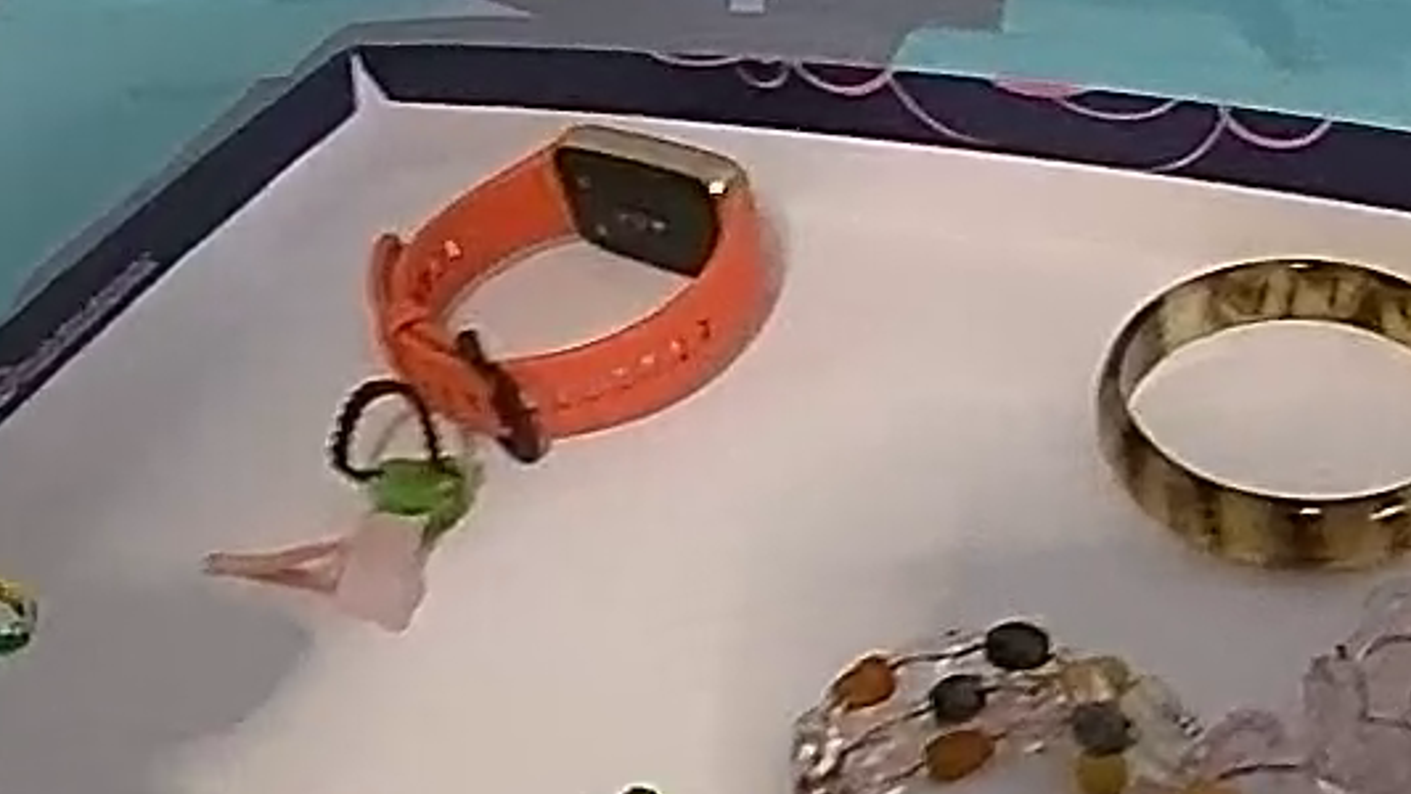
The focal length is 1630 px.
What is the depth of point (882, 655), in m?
0.20
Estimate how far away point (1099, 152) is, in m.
0.26
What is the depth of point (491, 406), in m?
0.26
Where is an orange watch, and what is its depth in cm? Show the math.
Pixel: (655, 199)
Opposite edges: (410, 389), (751, 191)
Span in the image = √((751 − 410)² + (389 − 191)²) = 394 px
Real span ≈ 6.6 cm
Depth = focal length × real span ÷ span in the image = 1630 × 6.6 ÷ 394 = 27.3 cm
